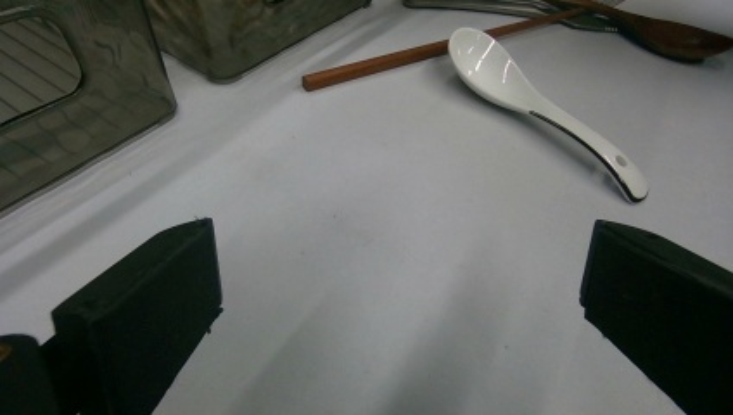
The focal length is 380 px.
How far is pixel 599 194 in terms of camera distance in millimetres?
185

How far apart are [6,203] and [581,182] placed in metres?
0.25

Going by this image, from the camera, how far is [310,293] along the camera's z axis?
0.14m

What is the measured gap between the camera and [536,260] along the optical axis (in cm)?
15.6

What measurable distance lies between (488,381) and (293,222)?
0.09 metres

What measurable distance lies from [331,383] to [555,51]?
0.891ft

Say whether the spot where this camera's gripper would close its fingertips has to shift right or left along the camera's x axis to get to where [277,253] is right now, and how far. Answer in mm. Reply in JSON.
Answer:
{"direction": "left", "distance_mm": 44}

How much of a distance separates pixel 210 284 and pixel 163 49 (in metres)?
0.19

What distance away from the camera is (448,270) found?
148 millimetres

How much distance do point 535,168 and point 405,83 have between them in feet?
0.29

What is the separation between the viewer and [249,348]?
4.77 inches

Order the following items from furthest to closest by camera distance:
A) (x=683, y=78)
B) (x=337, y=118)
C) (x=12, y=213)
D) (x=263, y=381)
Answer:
1. (x=683, y=78)
2. (x=337, y=118)
3. (x=12, y=213)
4. (x=263, y=381)

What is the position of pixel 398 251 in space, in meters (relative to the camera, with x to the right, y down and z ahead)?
(0.013, 0.018, 0.151)

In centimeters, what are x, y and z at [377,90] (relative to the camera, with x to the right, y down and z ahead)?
(0.6, -6.7, 21.5)

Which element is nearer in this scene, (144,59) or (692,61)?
(144,59)

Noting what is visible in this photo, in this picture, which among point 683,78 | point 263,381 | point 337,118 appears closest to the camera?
point 263,381

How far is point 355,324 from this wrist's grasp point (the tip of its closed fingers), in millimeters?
40

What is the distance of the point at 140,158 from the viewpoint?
0.538 feet

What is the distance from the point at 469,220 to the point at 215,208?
0.11 metres

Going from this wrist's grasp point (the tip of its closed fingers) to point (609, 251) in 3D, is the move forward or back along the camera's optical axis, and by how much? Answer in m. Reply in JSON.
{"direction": "back", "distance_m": 0.039}

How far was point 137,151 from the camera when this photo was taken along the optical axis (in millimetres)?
166

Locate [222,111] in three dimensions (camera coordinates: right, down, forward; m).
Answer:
(-0.073, -0.048, 0.189)

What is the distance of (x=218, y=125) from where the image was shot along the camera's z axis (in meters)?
0.18

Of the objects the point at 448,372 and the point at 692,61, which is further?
the point at 692,61

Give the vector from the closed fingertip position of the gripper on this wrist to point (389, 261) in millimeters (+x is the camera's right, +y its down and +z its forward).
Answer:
(-1, 14, 34)

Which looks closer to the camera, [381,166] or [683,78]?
[381,166]

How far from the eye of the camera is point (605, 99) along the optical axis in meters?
0.24
